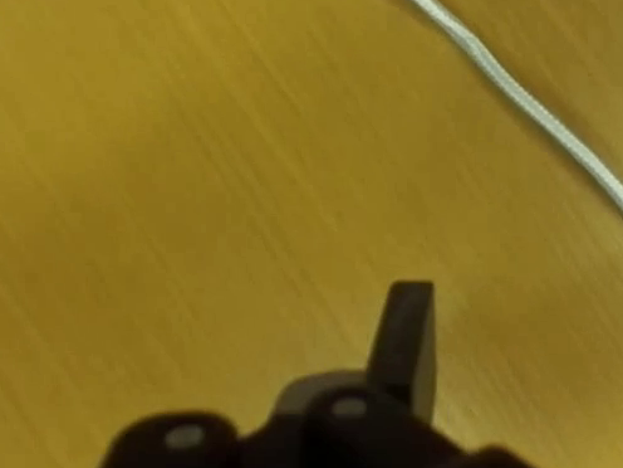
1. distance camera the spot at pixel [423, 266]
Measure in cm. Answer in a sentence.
The picture puts the spot at pixel [423, 266] at a depth of 31.4 cm.
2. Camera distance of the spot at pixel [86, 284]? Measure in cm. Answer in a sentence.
By my estimate, the spot at pixel [86, 284] is 34.2 cm from the camera.
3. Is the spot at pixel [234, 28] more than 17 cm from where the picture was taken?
yep
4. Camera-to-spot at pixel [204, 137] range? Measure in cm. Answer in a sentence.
Looking through the camera, the spot at pixel [204, 137] is about 33.0 cm away.
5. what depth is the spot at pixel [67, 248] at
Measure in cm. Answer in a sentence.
The depth at the spot at pixel [67, 248] is 34.3 cm.
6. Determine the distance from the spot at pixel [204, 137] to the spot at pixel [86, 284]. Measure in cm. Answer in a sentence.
The spot at pixel [204, 137] and the spot at pixel [86, 284] are 6.5 cm apart.
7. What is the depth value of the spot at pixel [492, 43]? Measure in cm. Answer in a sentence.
The range from the camera to the spot at pixel [492, 43] is 30.7 cm.
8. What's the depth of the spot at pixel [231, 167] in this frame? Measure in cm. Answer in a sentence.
Measured from the camera, the spot at pixel [231, 167] is 32.8 cm away.
